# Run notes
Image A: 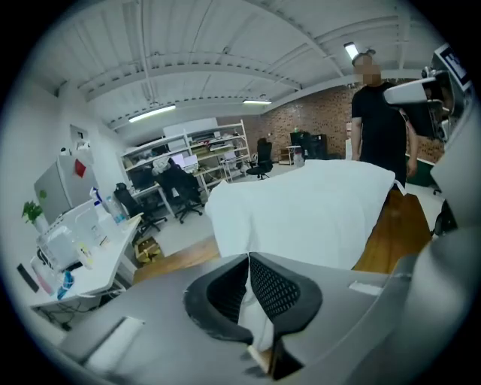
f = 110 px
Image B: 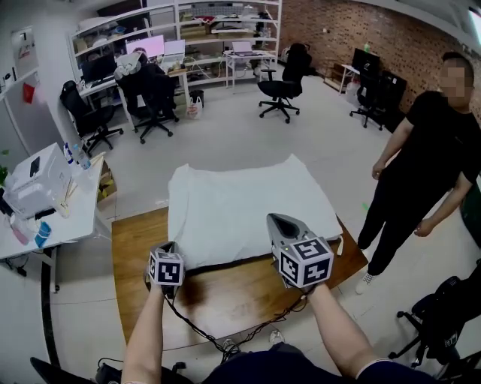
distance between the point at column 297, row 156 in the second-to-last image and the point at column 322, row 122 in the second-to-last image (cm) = 140
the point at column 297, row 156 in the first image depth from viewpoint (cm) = 358
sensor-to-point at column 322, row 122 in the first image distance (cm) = 274
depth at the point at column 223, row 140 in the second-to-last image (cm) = 338
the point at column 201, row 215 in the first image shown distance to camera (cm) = 206
